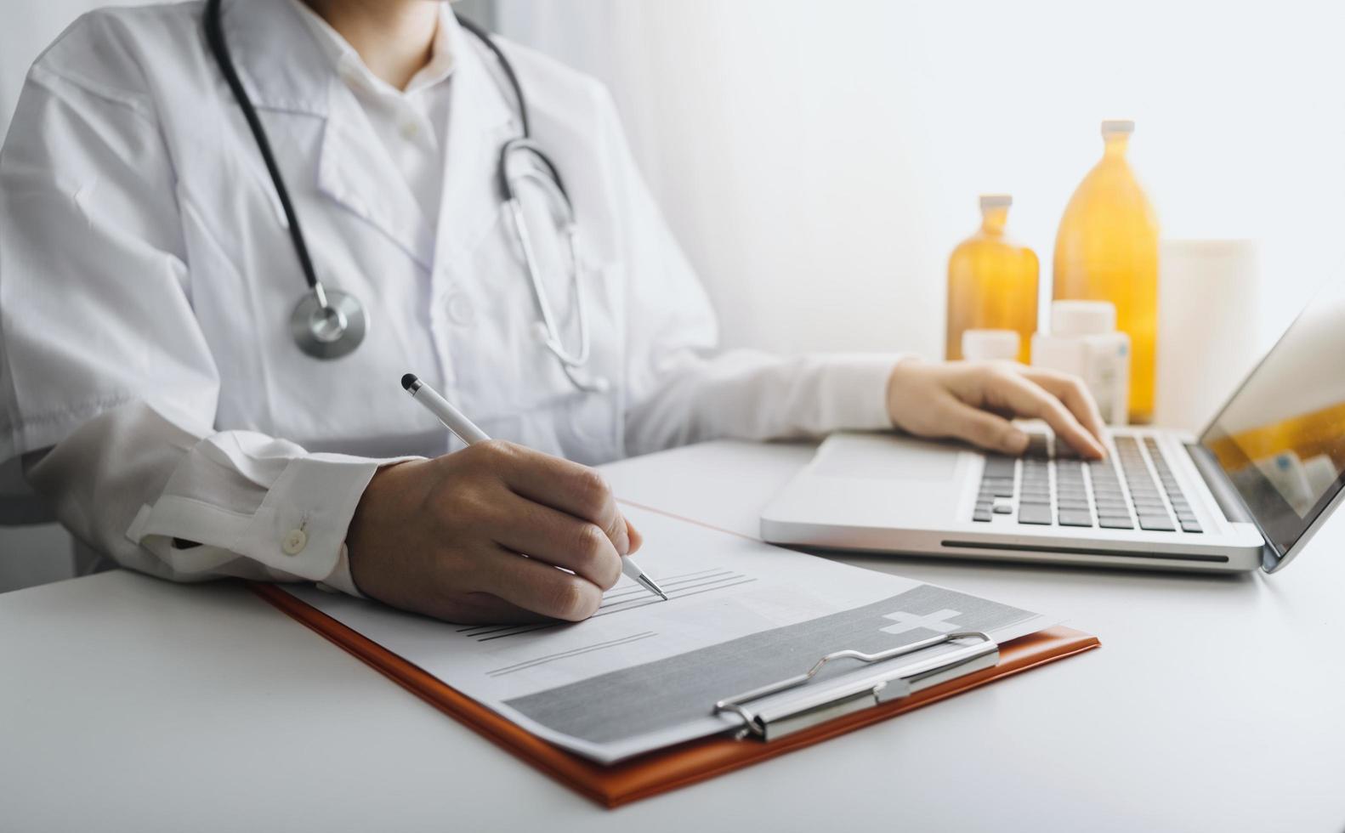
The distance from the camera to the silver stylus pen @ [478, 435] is 26.5 in.
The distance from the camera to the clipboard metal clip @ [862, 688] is 21.2 in.
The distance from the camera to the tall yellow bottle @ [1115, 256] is 40.5 in.
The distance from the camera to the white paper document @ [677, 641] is 23.3 in.
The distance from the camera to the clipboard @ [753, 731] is 20.4 in.
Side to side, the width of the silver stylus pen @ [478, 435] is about 0.3 in.
